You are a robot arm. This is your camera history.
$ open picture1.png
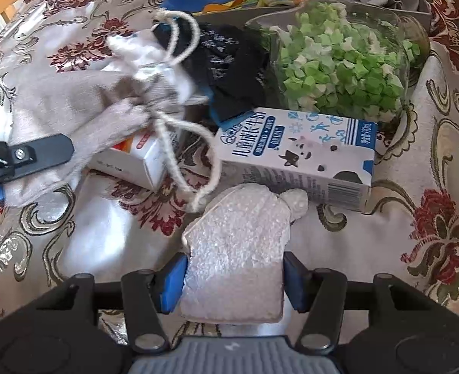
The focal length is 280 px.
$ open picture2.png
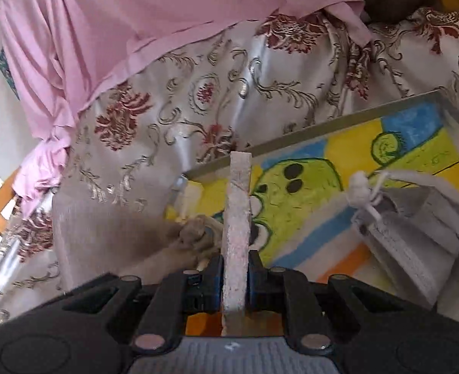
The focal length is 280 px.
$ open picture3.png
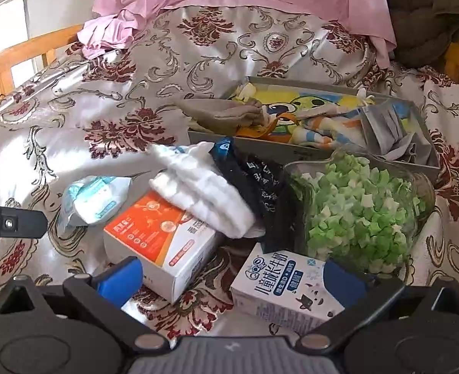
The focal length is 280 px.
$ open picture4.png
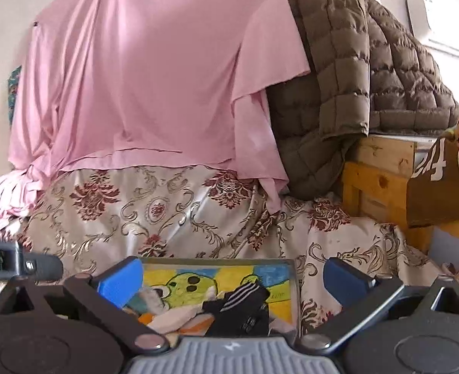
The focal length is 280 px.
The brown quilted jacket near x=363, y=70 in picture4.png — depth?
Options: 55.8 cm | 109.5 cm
55.8 cm

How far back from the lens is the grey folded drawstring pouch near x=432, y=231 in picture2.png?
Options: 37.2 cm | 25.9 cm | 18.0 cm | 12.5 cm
12.5 cm

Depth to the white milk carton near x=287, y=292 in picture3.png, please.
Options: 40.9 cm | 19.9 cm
19.9 cm

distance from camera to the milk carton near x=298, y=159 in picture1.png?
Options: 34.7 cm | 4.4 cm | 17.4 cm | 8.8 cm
17.4 cm

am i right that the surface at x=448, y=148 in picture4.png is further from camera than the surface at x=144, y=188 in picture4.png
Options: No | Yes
No

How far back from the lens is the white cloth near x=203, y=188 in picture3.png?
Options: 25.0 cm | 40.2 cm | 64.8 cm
25.0 cm

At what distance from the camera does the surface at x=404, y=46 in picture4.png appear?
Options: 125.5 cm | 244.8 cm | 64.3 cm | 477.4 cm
64.3 cm

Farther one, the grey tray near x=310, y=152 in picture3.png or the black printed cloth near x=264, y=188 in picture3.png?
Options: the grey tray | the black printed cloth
the grey tray

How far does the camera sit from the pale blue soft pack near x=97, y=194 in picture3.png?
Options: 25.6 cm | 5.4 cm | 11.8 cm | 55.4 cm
25.6 cm

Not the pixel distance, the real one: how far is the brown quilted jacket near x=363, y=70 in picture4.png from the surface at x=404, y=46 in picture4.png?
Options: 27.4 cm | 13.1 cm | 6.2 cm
27.4 cm

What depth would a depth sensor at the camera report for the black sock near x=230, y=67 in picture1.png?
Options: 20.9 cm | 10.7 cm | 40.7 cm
20.9 cm

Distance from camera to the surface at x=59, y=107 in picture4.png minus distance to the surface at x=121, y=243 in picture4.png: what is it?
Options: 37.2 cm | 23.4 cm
37.2 cm

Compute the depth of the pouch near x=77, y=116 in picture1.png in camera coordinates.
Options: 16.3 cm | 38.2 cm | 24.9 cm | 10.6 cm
16.3 cm

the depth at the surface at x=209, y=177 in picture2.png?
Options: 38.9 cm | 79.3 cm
38.9 cm

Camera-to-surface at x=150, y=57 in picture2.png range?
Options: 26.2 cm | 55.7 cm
55.7 cm

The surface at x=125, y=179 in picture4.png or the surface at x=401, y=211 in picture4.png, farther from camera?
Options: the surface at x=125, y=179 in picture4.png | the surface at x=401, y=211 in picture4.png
the surface at x=125, y=179 in picture4.png

